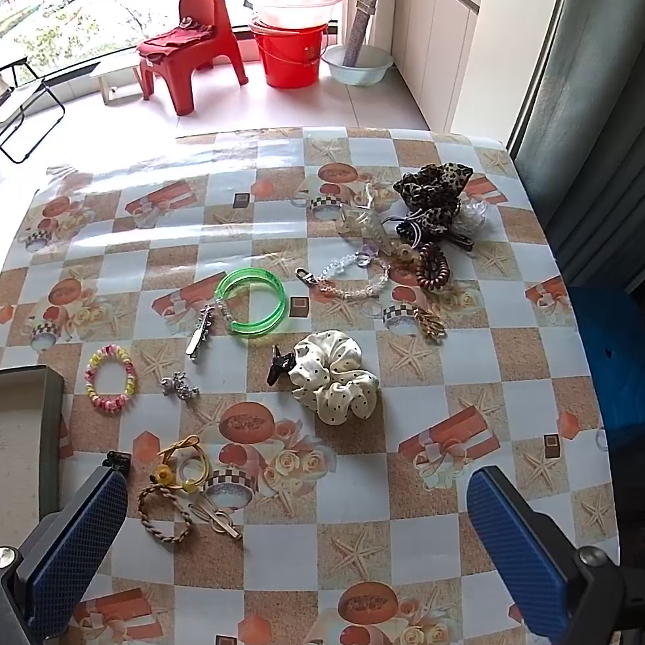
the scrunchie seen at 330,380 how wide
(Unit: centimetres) The scrunchie seen at 330,380 is roughly 6.6 centimeters across.
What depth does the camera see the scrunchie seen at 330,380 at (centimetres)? The photo places the scrunchie seen at 330,380 at a depth of 37.0 centimeters.
